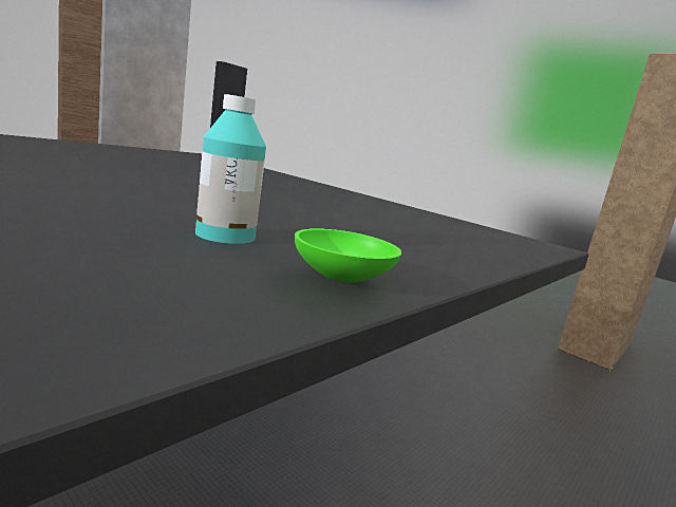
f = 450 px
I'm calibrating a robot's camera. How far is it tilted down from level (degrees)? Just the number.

14

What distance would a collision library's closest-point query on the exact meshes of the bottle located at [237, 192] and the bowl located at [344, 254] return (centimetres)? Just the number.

7

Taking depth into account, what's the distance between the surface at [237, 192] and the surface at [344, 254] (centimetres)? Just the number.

12

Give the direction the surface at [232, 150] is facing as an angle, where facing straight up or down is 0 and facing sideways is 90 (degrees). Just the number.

90

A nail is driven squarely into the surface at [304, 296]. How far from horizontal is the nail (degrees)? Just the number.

90

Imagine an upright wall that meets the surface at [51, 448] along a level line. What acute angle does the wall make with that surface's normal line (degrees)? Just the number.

90

